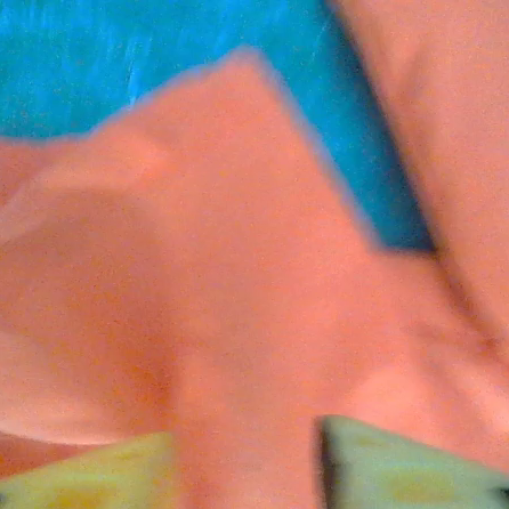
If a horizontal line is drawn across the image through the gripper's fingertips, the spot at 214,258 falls above it.
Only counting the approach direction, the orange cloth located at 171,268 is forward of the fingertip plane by 7.1 centimeters.
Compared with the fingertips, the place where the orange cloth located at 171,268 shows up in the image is higher.
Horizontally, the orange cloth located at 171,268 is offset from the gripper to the left.
